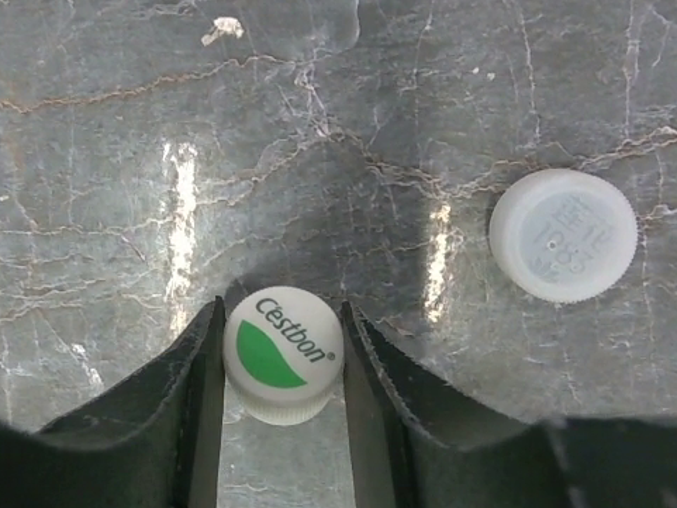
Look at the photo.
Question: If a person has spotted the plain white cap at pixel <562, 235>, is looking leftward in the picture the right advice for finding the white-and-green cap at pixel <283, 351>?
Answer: yes

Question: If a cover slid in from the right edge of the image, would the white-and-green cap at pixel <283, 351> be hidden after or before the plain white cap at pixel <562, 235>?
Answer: after

